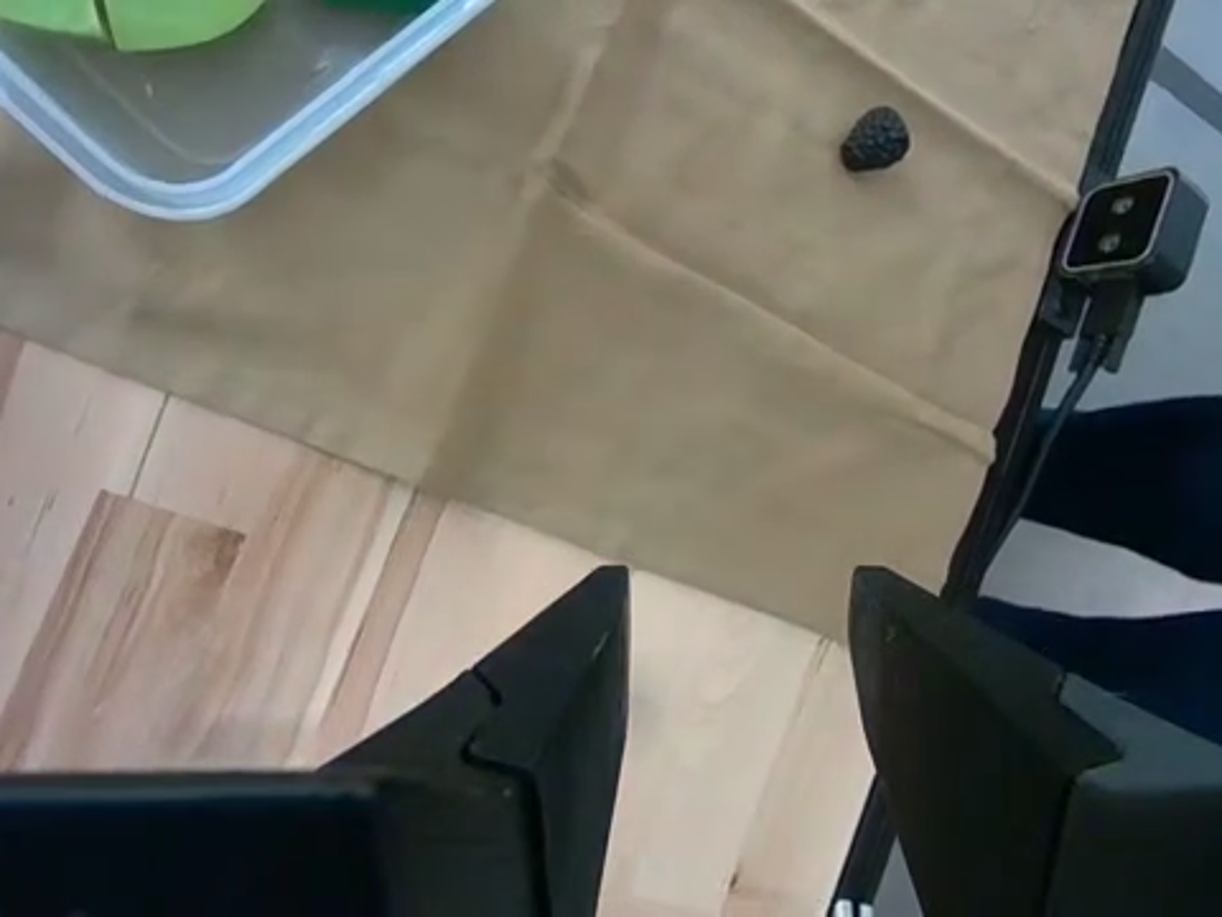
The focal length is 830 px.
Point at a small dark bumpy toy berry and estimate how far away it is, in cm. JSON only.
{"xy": [874, 149], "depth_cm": 33.1}
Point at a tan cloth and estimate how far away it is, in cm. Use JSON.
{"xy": [568, 301], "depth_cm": 30.1}
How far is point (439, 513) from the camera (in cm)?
29.0
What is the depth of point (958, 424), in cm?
36.9
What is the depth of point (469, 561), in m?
0.294
